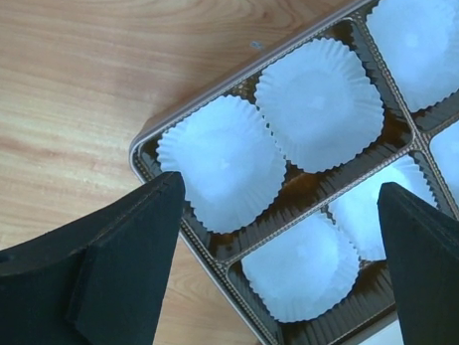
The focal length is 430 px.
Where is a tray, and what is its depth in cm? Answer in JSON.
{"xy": [301, 342], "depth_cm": 31.3}
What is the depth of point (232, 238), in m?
0.29
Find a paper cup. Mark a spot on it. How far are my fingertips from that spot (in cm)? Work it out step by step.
Where the fingertips would meet: at (279, 186), depth ≈ 14.9 cm
Paper cup: at (319, 103), depth ≈ 30.9 cm
Ahead = object depth − fingertip depth = 30.9 − 14.9 = 16.0 cm
Right of the fingertips ≈ 2.8 cm
Down from the fingertips ≈ -3.9 cm
Total distance = √(ahead² + right² + down²) = √(16.0² + 2.8² + (-3.9)²) = 16.7 cm
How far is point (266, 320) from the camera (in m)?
0.30
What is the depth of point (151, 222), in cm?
11.4
